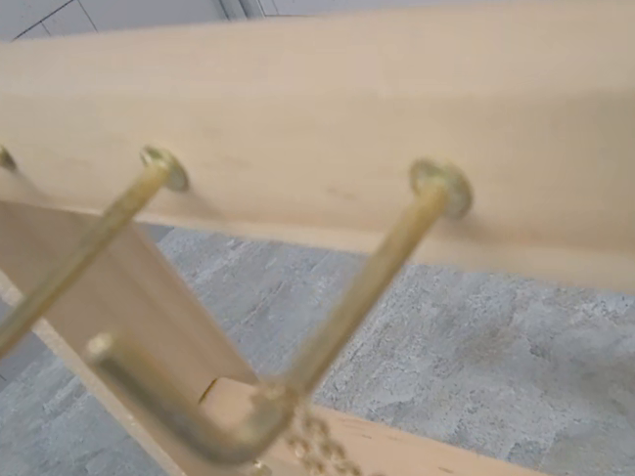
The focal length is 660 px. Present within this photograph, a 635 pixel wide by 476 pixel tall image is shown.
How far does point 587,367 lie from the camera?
0.350 metres

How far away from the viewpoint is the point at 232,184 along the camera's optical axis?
81 mm

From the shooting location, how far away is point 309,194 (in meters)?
0.074

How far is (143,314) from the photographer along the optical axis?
159mm

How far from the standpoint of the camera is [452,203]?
62mm

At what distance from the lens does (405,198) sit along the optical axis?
0.217ft

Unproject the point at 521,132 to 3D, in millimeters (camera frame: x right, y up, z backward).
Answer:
(17, 8, -54)

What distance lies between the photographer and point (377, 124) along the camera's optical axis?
0.206 feet

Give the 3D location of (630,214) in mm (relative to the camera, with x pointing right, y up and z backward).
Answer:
(26, 2, -52)

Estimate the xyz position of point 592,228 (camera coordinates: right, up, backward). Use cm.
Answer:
(2.4, 0.1, -5.5)

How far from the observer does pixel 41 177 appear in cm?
10.8

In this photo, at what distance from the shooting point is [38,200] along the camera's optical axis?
0.115 meters
